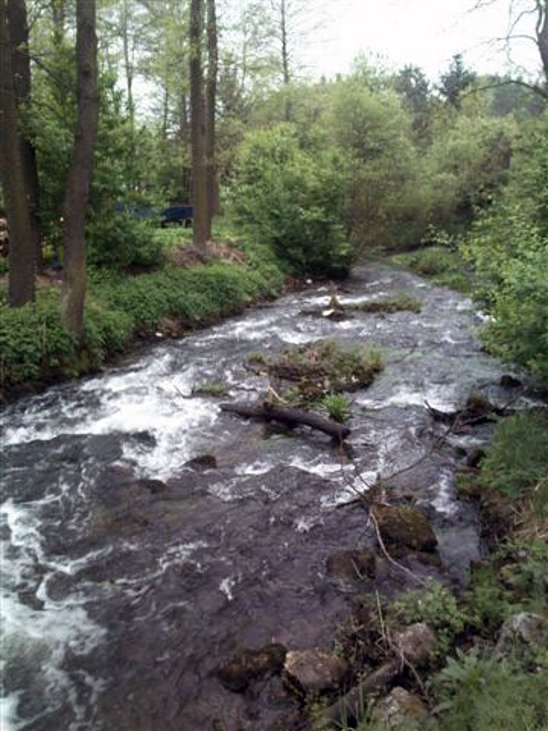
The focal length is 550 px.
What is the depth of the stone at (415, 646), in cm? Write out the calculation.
Edge pixels: (393, 642), (437, 642)
True span ≈ 29.6 cm
Span in the image = 437 − 393 = 44 px
Depth = focal length × true span ÷ span in the image = 550 × 29.6 ÷ 44 = 370.0 cm
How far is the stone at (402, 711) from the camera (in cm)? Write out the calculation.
Edge pixels: (383, 727), (416, 694)
True span ≈ 26.3 cm
Span in the image = √((416 − 383)² + (727 − 694)²) = 47 px
Depth = focal length × true span ÷ span in the image = 550 × 26.3 ÷ 47 = 307.8 cm
